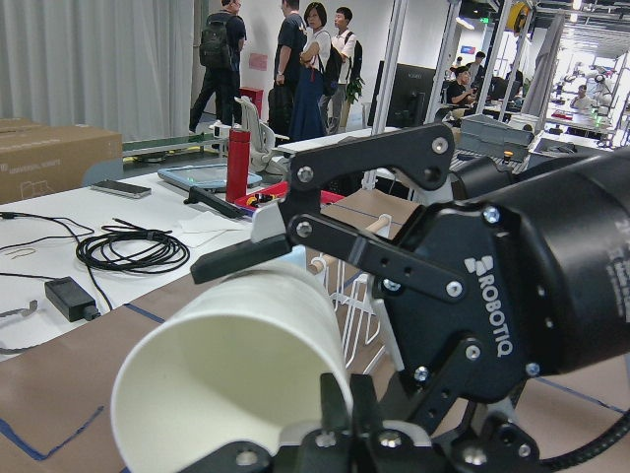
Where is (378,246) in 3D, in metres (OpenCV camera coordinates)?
(0.021, 0.003, 0.161)

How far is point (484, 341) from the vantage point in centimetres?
17.0

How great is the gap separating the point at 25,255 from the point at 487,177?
101.5 centimetres

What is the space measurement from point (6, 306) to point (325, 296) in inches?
31.27

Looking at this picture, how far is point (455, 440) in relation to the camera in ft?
0.594

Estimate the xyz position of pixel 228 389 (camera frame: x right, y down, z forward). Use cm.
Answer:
(-3.6, 6.2, 18.8)

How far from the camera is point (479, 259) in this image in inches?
6.50

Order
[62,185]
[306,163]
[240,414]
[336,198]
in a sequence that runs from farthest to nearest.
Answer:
[62,185], [336,198], [240,414], [306,163]

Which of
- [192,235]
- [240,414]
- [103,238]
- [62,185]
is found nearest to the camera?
[240,414]

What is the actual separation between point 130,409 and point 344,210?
43.99 inches

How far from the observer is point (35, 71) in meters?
3.269

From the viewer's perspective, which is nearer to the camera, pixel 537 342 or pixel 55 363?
pixel 537 342

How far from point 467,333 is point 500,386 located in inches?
1.02

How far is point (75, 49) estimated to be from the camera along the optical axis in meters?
3.467

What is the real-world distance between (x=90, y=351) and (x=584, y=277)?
0.604 meters

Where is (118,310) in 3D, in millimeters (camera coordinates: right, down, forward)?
(-298, 109, 685)

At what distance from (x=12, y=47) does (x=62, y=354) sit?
3.381 m

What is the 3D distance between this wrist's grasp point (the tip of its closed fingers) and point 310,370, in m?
0.030

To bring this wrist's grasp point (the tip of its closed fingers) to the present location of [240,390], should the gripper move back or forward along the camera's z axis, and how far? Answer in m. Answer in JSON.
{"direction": "forward", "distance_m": 0.030}

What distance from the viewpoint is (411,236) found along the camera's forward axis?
17.1 cm

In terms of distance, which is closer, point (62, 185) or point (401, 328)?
point (401, 328)

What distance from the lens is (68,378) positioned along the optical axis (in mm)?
545

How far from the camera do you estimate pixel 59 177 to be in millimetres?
2763

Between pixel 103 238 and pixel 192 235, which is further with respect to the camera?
pixel 192 235

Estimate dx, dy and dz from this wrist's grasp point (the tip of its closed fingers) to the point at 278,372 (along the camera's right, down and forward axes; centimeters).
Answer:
(-2.9, 0.0, 3.4)

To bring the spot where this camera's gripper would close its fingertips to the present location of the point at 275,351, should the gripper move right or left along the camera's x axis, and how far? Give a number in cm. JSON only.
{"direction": "left", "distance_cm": 3.1}

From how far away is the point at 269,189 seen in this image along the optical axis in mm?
1460
